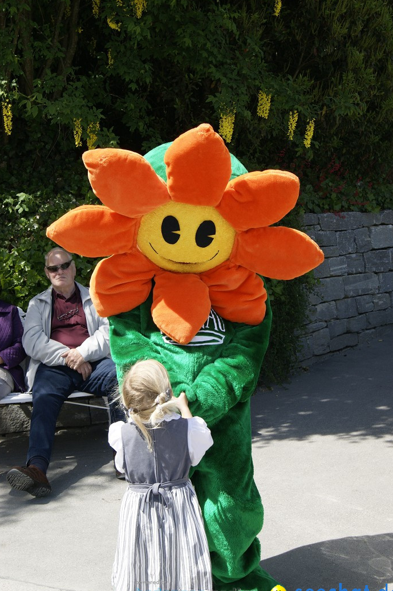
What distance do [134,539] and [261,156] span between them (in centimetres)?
710

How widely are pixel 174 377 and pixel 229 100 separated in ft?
15.5

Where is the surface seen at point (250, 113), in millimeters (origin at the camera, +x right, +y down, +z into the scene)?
(565, -1917, 6959)

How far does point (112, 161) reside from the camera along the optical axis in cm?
279

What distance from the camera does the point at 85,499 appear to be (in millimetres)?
4320

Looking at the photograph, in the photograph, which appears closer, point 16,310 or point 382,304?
point 16,310

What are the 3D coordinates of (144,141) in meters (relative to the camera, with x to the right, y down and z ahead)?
(-0.60, -1.79, 7.69)

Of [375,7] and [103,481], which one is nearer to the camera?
[103,481]

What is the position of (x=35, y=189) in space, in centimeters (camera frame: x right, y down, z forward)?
(-177, -116, 728)

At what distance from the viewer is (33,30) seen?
714 centimetres

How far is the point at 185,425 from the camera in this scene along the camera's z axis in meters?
2.57

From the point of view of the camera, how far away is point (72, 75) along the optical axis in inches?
271

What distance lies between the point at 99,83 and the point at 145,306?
16.3 ft

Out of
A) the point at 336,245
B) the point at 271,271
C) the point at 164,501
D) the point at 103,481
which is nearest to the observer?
the point at 164,501

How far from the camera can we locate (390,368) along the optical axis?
300 inches

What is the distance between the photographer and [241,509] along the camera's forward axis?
2854mm

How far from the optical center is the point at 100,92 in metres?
7.33

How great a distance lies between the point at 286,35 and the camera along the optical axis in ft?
27.9

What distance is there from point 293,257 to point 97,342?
2.38m

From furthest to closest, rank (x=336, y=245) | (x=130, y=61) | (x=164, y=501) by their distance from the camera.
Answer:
(x=336, y=245)
(x=130, y=61)
(x=164, y=501)

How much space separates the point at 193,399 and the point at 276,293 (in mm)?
4238

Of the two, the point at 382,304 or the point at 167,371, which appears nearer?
the point at 167,371

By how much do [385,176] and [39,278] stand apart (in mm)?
6409
